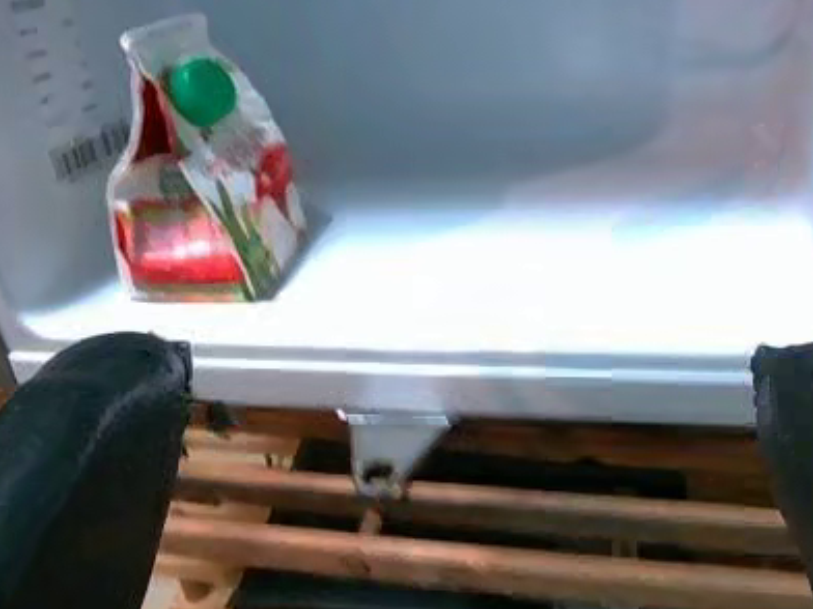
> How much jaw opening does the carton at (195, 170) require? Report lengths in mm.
The carton at (195, 170) has a width of 79 mm.
